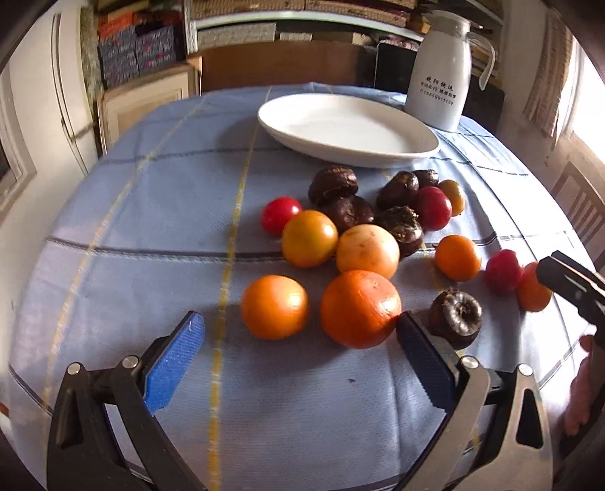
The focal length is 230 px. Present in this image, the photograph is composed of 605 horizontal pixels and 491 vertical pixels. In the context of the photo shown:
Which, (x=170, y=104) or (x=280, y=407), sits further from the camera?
(x=170, y=104)

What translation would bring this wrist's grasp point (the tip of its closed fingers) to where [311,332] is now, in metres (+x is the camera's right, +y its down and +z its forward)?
(0.008, 0.015, 0.003)

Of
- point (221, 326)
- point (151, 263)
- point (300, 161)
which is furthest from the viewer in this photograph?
point (300, 161)

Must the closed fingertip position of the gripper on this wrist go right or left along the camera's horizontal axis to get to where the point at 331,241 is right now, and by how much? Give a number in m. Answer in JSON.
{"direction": "right", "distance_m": 0.021}

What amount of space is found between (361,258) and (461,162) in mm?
321

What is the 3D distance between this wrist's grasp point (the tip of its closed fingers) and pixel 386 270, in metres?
0.058

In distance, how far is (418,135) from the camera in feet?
0.956

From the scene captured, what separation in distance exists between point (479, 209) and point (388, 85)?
42.36 inches

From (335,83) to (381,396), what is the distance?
1267 millimetres

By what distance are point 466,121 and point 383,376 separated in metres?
0.718

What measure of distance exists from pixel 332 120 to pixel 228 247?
0.288 metres

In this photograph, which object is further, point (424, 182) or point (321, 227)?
point (424, 182)

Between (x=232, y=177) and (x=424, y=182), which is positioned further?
(x=232, y=177)

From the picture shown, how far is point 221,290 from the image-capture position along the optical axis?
0.150 m

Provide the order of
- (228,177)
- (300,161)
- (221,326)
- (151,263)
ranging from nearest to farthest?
(221,326), (151,263), (228,177), (300,161)

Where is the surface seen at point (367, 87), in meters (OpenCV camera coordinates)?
(0.359, -0.852, 0.969)

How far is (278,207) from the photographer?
166 mm

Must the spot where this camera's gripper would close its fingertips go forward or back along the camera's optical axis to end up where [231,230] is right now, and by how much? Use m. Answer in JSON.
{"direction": "forward", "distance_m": 0.053}

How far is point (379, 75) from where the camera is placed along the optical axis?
873 millimetres

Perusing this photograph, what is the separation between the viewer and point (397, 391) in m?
0.108

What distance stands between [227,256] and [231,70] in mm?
1147

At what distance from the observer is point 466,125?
0.446 meters

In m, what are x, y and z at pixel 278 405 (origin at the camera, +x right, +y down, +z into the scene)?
(-0.011, 0.085, 0.105)

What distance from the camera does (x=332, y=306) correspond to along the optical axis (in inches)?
4.48

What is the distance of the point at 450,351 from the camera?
0.226 ft

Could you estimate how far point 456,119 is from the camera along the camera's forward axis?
376mm

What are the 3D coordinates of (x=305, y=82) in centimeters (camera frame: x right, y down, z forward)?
(3.3, -83.3, 94.8)
